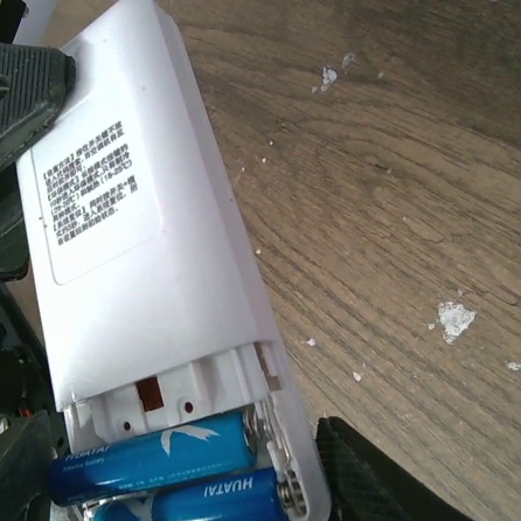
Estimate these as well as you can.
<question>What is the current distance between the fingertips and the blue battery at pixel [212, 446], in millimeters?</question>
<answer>11</answer>
